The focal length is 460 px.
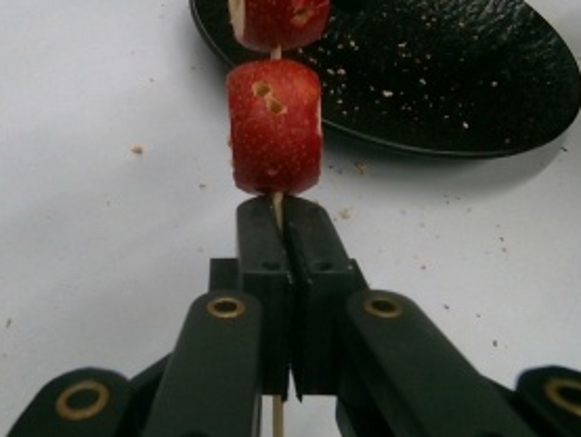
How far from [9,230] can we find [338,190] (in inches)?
5.07

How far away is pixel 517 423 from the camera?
53 millimetres

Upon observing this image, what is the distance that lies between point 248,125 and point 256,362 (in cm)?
4.5

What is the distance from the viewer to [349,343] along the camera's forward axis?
72mm

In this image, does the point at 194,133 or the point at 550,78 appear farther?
the point at 550,78

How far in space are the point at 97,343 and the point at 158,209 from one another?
5.5 centimetres

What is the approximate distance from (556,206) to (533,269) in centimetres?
4.3

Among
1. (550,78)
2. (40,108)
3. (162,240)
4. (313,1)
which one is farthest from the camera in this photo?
(550,78)

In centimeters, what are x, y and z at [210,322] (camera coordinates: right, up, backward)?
(-1.2, -1.6, -6.8)

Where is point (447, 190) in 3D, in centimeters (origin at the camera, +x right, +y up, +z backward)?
(6.8, 1.3, -21.2)

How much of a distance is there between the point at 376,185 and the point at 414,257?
0.119ft

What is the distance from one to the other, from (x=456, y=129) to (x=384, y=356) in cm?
17.2

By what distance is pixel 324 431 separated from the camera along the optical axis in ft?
0.45

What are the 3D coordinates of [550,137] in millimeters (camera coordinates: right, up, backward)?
(112, 35, -213)

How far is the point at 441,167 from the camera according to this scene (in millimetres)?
220

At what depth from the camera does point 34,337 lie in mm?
131

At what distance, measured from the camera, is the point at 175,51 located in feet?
0.75

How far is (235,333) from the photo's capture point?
6.6 centimetres

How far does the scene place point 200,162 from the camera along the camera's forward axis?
0.617ft

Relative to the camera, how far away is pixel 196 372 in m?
0.06

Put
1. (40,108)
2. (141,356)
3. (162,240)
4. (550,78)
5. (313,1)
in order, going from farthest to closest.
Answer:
1. (550,78)
2. (40,108)
3. (162,240)
4. (141,356)
5. (313,1)

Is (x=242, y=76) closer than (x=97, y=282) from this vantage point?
Yes

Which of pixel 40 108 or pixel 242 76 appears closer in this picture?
pixel 242 76
